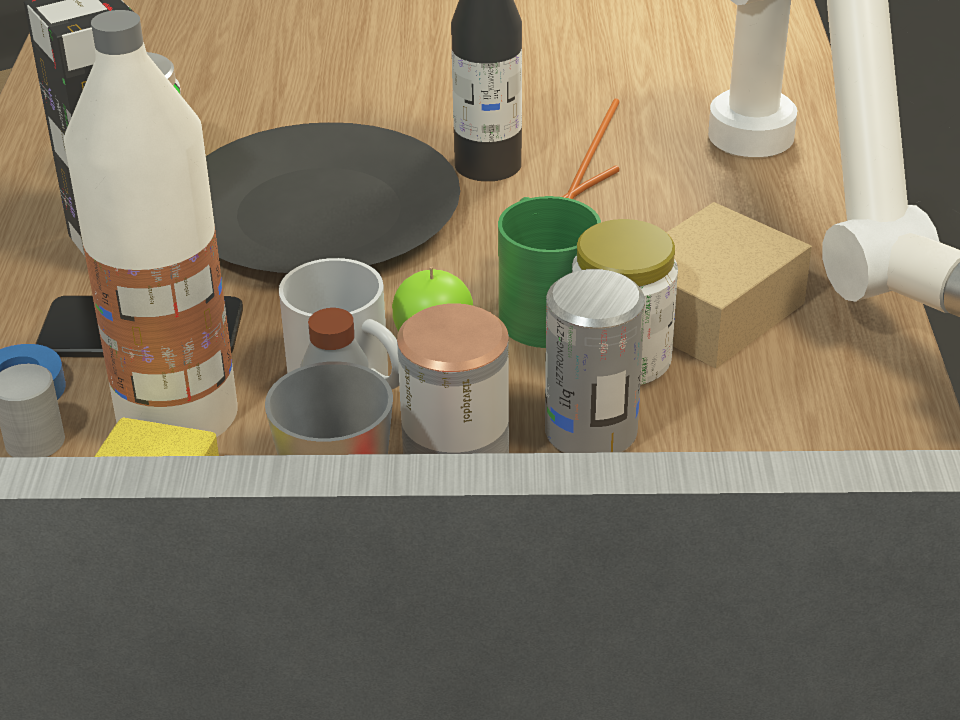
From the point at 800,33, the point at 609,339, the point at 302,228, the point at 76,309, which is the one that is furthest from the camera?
the point at 800,33

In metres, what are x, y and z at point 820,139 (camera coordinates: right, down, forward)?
(0.310, -0.201, 1.525)

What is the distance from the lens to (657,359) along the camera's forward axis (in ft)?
4.025

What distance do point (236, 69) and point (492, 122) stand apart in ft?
1.104

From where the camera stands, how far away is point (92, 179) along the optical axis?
1.060 meters

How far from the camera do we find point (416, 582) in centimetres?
55.0

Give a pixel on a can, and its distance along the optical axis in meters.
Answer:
(454, 381), 1.090 meters

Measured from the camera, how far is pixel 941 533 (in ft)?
1.759

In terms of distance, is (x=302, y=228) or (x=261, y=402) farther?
(x=302, y=228)

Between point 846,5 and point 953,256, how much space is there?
212 millimetres

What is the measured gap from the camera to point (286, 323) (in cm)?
120.5

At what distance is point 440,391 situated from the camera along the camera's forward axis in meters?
1.096

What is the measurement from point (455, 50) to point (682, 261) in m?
0.293

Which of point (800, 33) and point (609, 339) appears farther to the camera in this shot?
point (800, 33)

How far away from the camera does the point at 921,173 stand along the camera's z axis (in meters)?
2.775

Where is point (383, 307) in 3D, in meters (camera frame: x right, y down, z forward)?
(-0.070, -0.038, 1.215)

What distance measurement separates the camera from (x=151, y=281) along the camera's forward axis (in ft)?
3.612

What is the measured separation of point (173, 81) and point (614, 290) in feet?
1.610

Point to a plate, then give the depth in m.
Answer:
(327,195), 1.451 m
